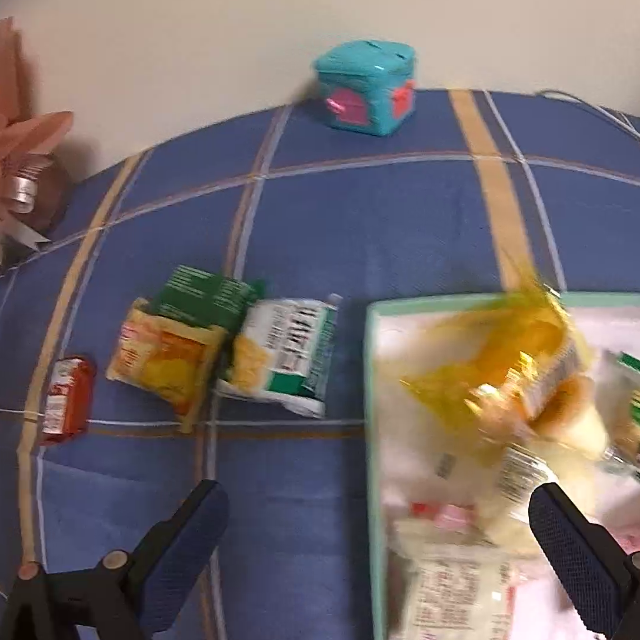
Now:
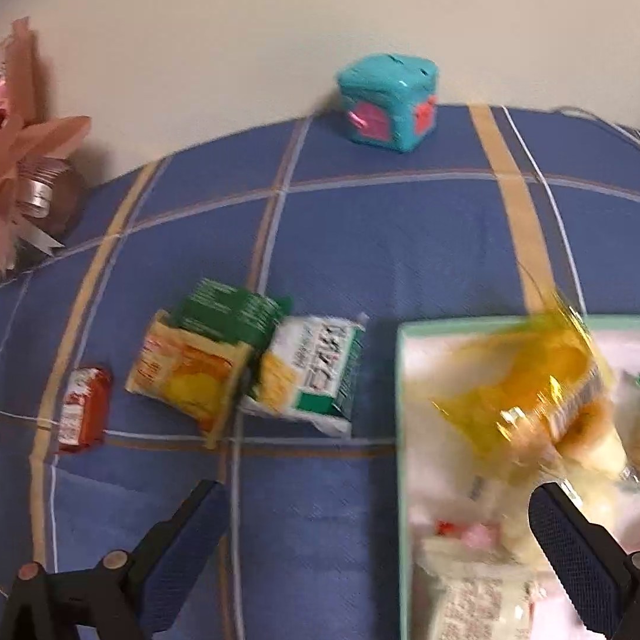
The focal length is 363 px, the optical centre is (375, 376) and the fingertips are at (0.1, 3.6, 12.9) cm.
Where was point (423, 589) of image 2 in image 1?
[398, 572]
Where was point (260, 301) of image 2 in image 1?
[234, 285]
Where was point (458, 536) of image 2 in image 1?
[431, 517]
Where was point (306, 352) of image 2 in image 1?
[278, 333]
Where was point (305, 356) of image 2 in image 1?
[277, 337]
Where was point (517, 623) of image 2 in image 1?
[495, 609]
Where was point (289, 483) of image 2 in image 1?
[263, 465]
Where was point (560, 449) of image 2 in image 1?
[536, 427]
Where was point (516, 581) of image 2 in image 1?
[492, 563]
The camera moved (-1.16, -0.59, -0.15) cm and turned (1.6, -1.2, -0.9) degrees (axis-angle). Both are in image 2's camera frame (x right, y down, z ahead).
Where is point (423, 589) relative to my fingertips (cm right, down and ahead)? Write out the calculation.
Same point in image 1: (398, 572)
Lens distortion: too large to triangulate
Depth by eye ≈ 15.3 cm
Right of the camera ≈ 2.3 cm
Down from the camera ≈ 10.3 cm
From the fingertips = (right, down, depth) − fingertips = (2.3, 10.3, 15.3) − (0.1, 3.6, 12.9) = (2.2, 6.7, 2.4) cm
Between the fingers? no
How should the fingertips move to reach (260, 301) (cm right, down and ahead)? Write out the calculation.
Same point in image 1: (234, 285)
Lens distortion: too large to triangulate
Depth by eye ≈ 22.3 cm
Right of the camera ≈ -7.5 cm
Down from the camera ≈ -4.9 cm
From the fingertips = (right, down, depth) − fingertips = (-7.5, -4.9, 22.3) − (0.1, 3.6, 12.9) = (-7.6, -8.5, 9.4) cm
Between the fingers? no
